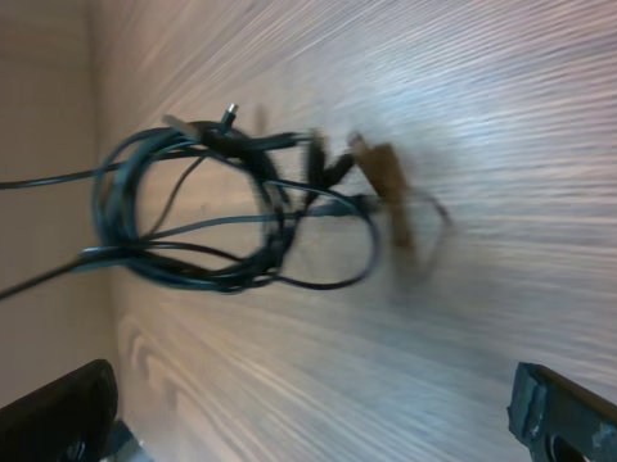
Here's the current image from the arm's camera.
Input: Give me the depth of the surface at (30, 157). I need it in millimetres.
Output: I'd say 719 millimetres.
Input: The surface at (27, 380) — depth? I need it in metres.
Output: It's 0.730 metres away.
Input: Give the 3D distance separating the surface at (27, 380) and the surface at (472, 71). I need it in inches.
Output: 33.5 inches or so.
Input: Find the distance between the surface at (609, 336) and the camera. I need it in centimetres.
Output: It's roughly 14.6 centimetres from the lens.
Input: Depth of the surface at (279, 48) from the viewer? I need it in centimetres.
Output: Approximately 29.2 centimetres.
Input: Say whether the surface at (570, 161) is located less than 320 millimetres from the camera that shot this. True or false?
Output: true
